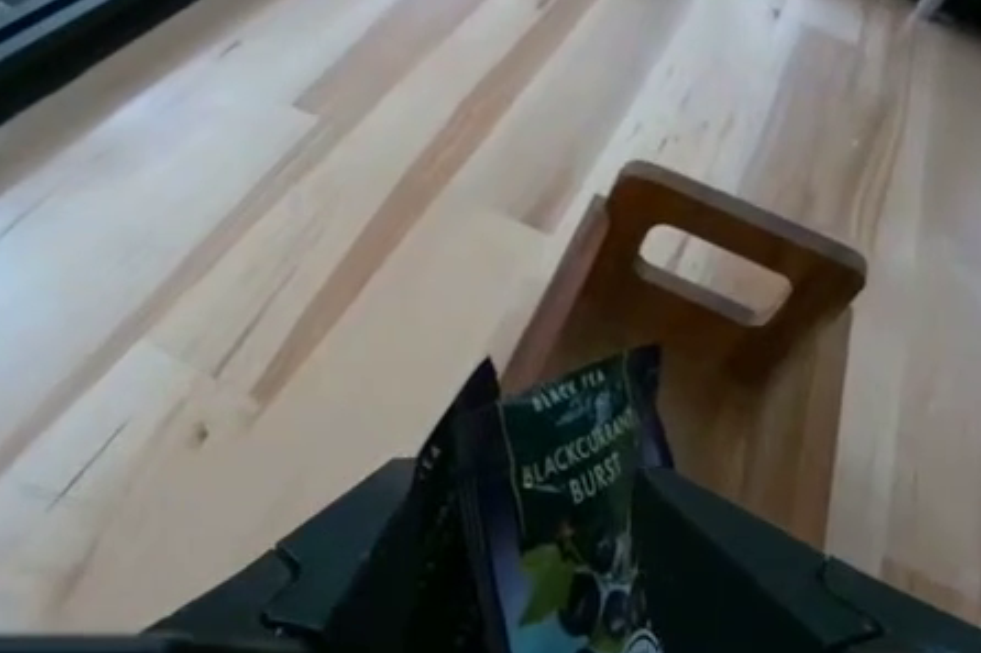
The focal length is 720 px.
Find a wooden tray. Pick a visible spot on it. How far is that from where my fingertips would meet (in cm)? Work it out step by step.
Where the fingertips would meet: pixel (541, 500), depth ≈ 11.0 cm
Wooden tray: pixel (751, 372), depth ≈ 21.3 cm
Ahead = object depth - fingertip depth = 21.3 - 11.0 = 10.3 cm
Right of the fingertips ≈ 7.2 cm
Down from the fingertips ≈ -2.0 cm
Straight-line distance = √(ahead² + right² + down²) = √(10.3² + 7.2² + (-2.0)²) = 12.7 cm
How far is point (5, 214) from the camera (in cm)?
22.2
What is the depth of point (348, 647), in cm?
6.5
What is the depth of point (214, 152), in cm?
25.4
